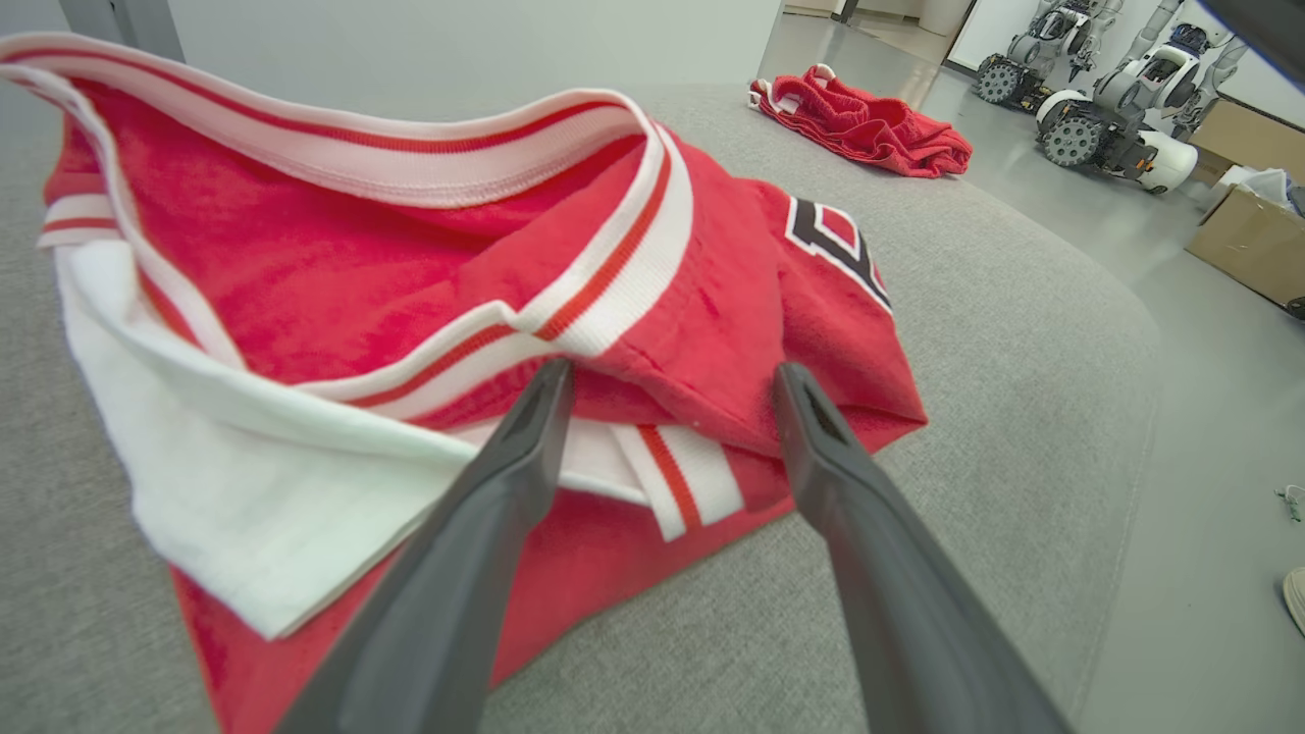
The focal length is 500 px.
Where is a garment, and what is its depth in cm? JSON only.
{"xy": [858, 123], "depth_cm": 40.7}
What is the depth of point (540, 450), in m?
0.080
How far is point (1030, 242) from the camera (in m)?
0.394
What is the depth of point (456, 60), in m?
0.644
